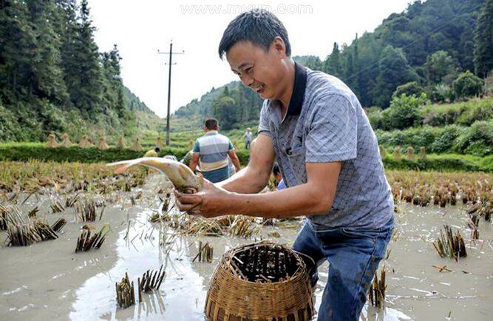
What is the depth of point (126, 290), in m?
2.705
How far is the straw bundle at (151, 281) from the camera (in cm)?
294.1
